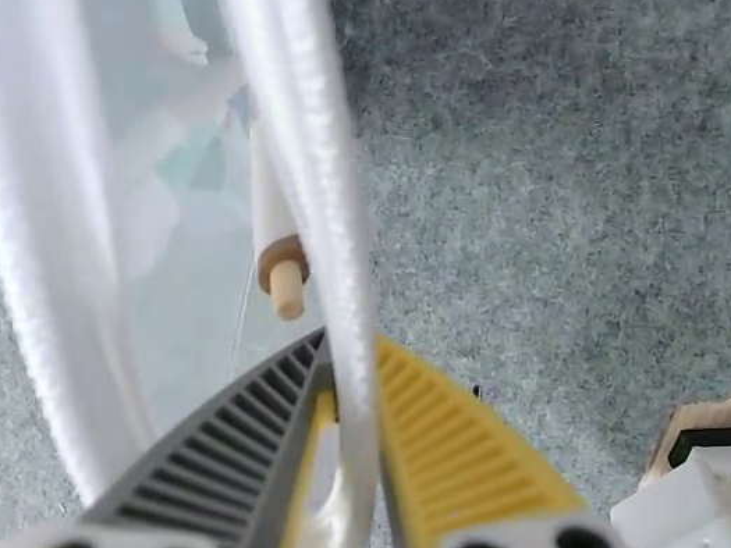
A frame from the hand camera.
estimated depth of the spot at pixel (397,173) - 26.9 cm
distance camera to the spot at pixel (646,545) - 21.6 cm
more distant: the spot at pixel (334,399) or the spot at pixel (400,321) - the spot at pixel (400,321)
